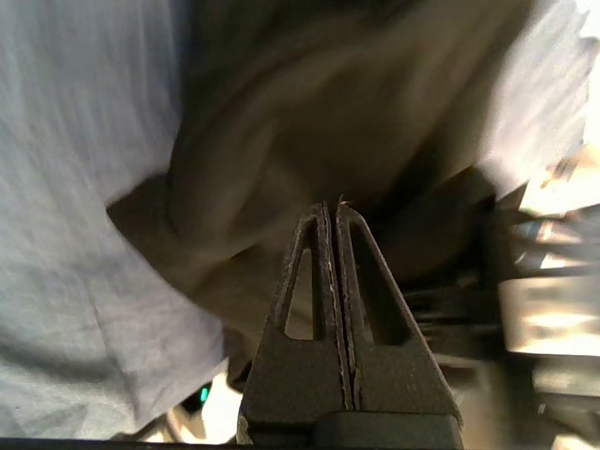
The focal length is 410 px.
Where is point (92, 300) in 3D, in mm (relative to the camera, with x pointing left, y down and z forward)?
(104, 38, 200)

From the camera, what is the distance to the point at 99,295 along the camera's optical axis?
0.202 m

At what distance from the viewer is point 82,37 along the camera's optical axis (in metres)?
0.160

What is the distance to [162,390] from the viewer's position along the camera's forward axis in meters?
0.266

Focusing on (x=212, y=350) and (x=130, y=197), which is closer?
(x=130, y=197)

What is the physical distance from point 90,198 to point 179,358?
13.1 centimetres

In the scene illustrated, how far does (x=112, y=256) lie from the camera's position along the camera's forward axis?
0.659ft

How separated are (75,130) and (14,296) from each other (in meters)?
0.076

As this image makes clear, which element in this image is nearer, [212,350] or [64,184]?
[64,184]

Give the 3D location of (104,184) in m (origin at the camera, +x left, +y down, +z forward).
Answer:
(0.091, -0.019, 0.186)

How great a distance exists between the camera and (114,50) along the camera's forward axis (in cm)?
17.0

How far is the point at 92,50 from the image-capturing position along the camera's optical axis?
0.539 ft

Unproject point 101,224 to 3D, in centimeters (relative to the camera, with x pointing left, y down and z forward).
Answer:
(9.5, 0.0, 19.1)

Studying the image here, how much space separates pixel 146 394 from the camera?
0.257 m

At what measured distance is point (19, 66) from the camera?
0.148 m

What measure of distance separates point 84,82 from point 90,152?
2.9 centimetres

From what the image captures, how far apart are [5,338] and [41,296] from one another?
2.2 cm

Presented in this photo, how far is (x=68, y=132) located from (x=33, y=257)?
56 millimetres

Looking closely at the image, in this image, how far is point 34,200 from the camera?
0.545ft

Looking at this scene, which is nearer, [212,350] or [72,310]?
[72,310]
